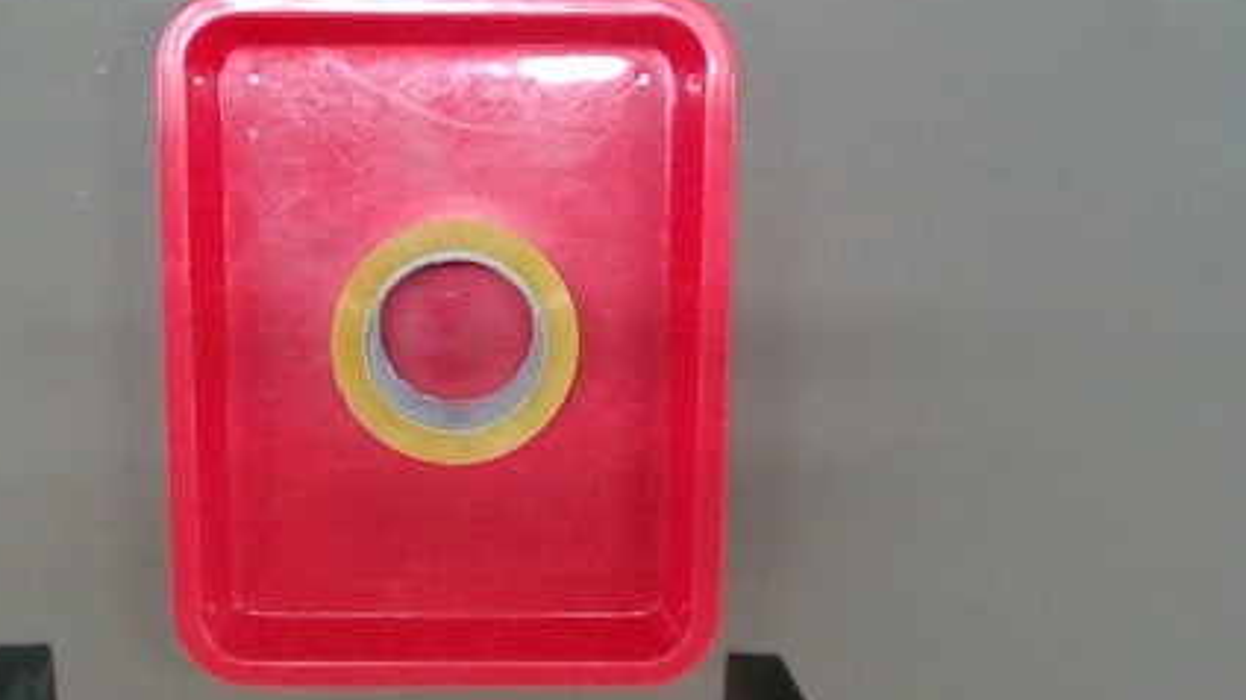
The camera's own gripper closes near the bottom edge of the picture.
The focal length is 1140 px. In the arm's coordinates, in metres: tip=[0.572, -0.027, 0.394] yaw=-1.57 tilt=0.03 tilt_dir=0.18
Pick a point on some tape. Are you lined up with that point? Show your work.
Tape: at (456, 345)
Where the gripper would land: (453, 321)
Error right in the picture ~ 0.001 m
Error up in the picture ~ -0.012 m
Picture right, in the arm's axes = (cos(yaw), sin(yaw)) = (cos(-1.57), sin(-1.57)) = (0.001, -1.000)
Picture up, in the arm's axes = (-sin(yaw), cos(yaw)) = (1.000, 0.001)
Move = error right * picture right + error up * picture up = 0.001 * (0.001, -1.000) + (-0.012) * (1.000, 0.001) = (-0.012, -0.001) m
Goal = tip + move = (0.572, -0.027) + (-0.012, -0.001) = (0.560, -0.028) m
Distance to move = sqrt((-0.012)**2 + (-0.001)**2) = 0.012 m
Lined up (within 0.02 m)? 0.012 < 0.02, so yes
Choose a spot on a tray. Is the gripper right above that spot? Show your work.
Tray: at (233, 527)
Where the gripper would land: (453, 321)
Error right in the picture ~ -0.112 m
Error up in the picture ~ -0.103 m
Picture right, in the arm's axes = (cos(yaw), sin(yaw)) = (cos(-1.57), sin(-1.57)) = (0.001, -1.000)
Picture up, in the arm's axes = (-sin(yaw), cos(yaw)) = (1.000, 0.001)
Move = error right * picture right + error up * picture up = -0.112 * (0.001, -1.000) + (-0.103) * (1.000, 0.001) = (-0.103, 0.112) m
Goal = tip + move = (0.572, -0.027) + (-0.103, 0.112) = (0.469, 0.085) m
Distance to move = sqrt((-0.103)**2 + 0.112**2) = 0.152 m
Lined up (within 0.02 m)? 0.152 >= 0.02, so no
